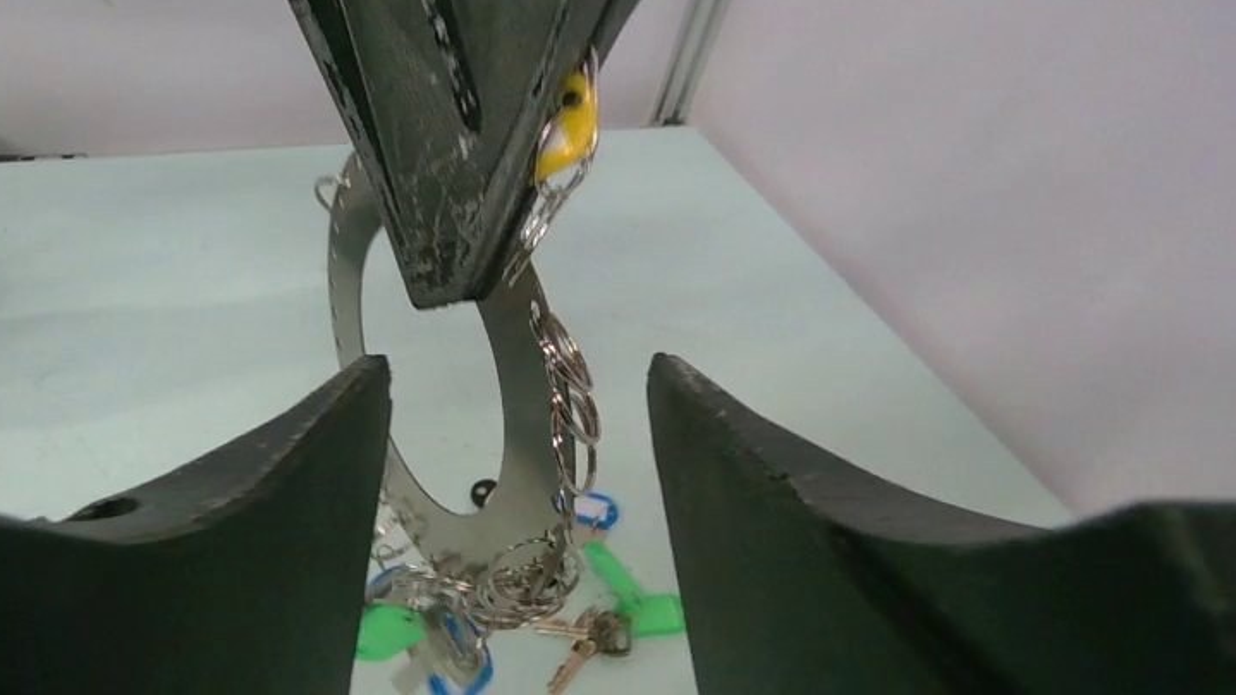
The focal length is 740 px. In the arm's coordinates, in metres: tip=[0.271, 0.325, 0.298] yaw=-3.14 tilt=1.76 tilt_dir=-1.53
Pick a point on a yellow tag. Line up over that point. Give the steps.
Yellow tag: pixel (573, 128)
Where the gripper would land: (519, 369)
Offset right in the image: about 0.002 m
Offset up in the image: about 0.020 m
Image right, in the arm's axes = (cos(yaw), sin(yaw)) = (cos(-3.14), sin(-3.14)) = (-1.000, -0.002)
Image up, in the arm's axes = (-sin(yaw), cos(yaw)) = (0.002, -1.000)
Move = offset right * image right + offset up * image up = 0.002 * (-1.000, -0.002) + 0.020 * (0.002, -1.000) = (-0.002, -0.020) m
New position = tip + move = (0.271, 0.325) + (-0.002, -0.020) = (0.269, 0.305) m
Length of the move = sqrt((-0.002)^2 + (-0.020)^2) = 0.02010 m
Lined up before the move (within 0.02 m)? 0.02010 >= 0.02, so no
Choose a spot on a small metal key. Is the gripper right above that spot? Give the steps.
Small metal key: pixel (583, 647)
Where the gripper would land: (519, 369)
Offset right in the image: about 0.088 m
Offset up in the image: about 0.077 m (measured parallel to the ground, though from here the point appears below the landing spot)
Image right, in the arm's axes = (cos(yaw), sin(yaw)) = (cos(-3.14), sin(-3.14)) = (-1.000, -0.002)
Image up, in the arm's axes = (-sin(yaw), cos(yaw)) = (0.002, -1.000)
Move = offset right * image right + offset up * image up = 0.088 * (-1.000, -0.002) + 0.077 * (0.002, -1.000) = (-0.088, -0.077) m
New position = tip + move = (0.271, 0.325) + (-0.088, -0.077) = (0.183, 0.248) m
Length of the move = sqrt((-0.088)^2 + (-0.077)^2) = 0.117 m
Lined up (within 0.02 m)? 0.117 >= 0.02, so no
